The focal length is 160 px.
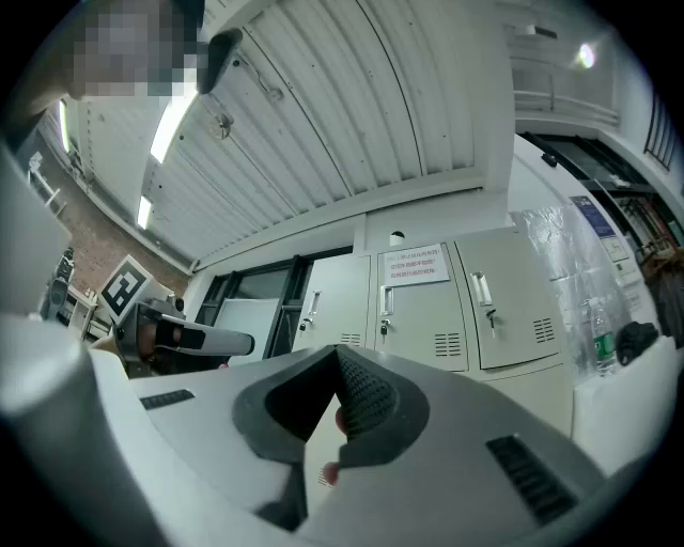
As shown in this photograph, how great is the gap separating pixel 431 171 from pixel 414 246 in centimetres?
115.3

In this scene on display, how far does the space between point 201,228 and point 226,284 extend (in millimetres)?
1183

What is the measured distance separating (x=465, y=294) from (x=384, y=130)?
1.31 metres

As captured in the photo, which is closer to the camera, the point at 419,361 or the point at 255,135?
the point at 419,361

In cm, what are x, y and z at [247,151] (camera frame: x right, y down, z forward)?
(-89.0, -113.3, 121.4)

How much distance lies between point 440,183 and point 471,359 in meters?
1.36

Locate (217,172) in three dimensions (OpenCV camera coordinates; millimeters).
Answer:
(-1386, -1093, 1396)

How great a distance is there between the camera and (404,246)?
603 millimetres

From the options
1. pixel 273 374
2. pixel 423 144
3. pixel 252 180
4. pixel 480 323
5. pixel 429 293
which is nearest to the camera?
pixel 273 374

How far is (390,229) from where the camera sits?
1.30m

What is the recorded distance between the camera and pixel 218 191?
1.64 meters

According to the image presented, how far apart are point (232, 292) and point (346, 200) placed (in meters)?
2.78

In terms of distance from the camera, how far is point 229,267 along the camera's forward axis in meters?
2.95

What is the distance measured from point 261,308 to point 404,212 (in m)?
2.11

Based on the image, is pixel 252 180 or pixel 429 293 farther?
pixel 252 180

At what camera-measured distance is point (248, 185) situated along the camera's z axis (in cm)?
157.3

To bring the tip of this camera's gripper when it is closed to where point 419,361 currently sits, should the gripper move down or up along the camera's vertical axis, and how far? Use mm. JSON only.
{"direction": "down", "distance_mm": 202}

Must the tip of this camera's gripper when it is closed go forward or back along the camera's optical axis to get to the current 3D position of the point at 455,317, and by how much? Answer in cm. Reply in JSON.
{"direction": "forward", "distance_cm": 28.5}

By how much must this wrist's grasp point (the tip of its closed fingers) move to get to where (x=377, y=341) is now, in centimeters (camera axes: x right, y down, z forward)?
(12.2, 17.0, 35.9)

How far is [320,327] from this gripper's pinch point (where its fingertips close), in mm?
506

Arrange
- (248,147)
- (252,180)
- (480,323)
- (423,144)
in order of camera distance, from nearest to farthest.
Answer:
(480,323)
(423,144)
(248,147)
(252,180)

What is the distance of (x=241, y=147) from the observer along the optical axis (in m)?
1.18

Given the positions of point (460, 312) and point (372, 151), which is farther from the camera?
point (372, 151)

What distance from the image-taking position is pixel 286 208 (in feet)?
6.07

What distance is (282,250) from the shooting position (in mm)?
2139

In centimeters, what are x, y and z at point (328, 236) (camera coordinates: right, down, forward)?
(-13.0, -36.3, 176.4)

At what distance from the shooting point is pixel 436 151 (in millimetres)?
1055
